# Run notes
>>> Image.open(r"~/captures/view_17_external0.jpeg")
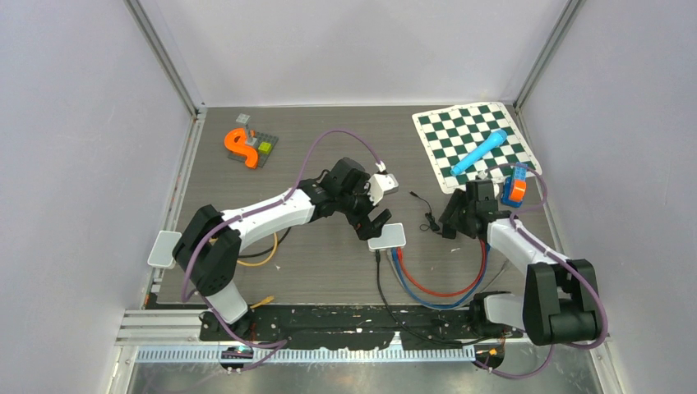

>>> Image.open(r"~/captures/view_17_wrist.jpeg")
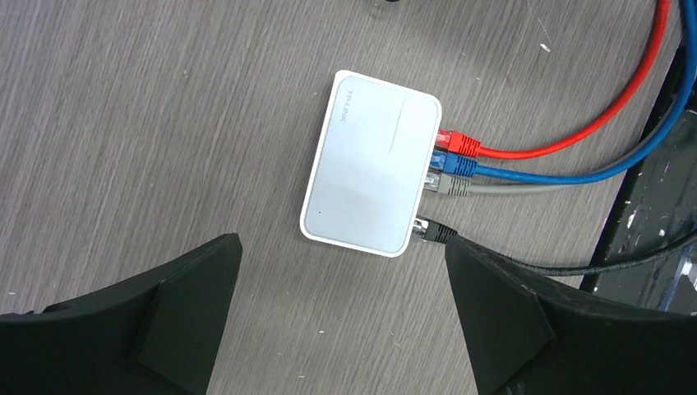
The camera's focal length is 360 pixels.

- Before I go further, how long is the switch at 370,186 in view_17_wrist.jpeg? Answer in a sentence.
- My estimate is 4.0 in.
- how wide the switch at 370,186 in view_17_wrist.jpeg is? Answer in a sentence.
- I'd put it at 2.7 in.
